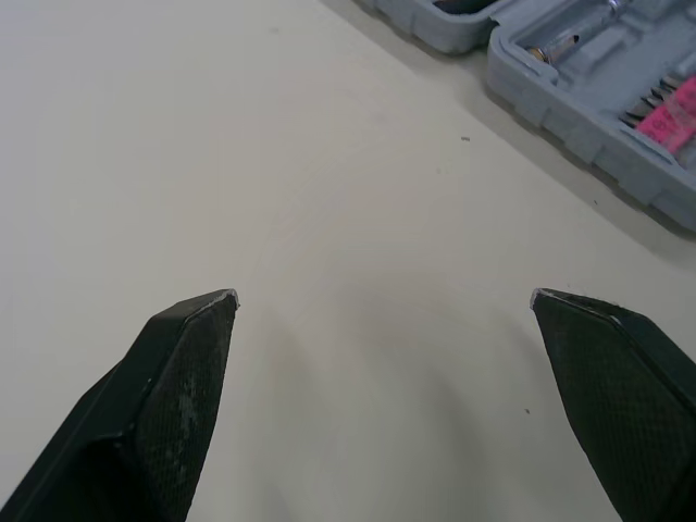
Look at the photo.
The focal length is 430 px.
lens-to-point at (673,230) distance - 16.1 cm
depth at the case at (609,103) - 18.0 cm
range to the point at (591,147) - 16.2 cm
